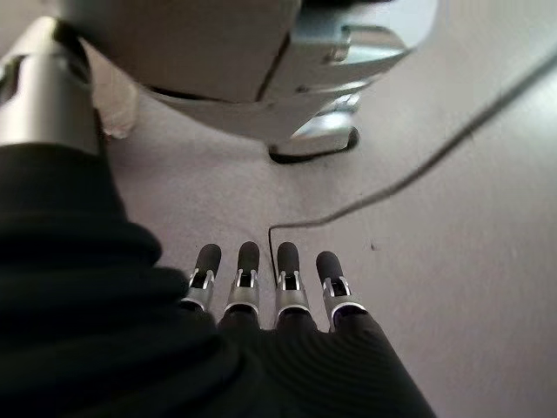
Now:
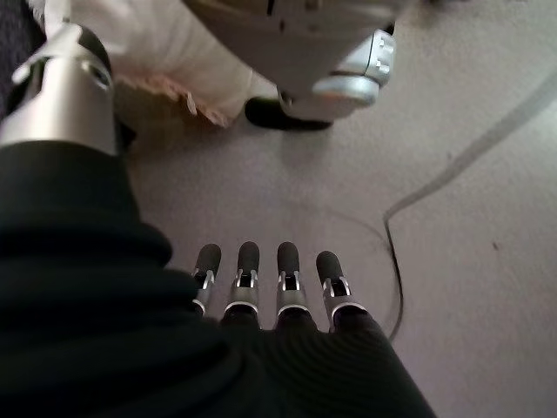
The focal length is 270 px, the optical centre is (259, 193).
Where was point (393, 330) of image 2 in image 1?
hidden
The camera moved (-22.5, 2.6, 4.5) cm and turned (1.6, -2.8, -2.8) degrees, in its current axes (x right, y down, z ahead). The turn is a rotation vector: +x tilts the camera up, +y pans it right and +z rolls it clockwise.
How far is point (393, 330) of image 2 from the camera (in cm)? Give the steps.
Same point in image 1: hidden, so can't triangulate
Estimated depth ≈ 65.4 cm
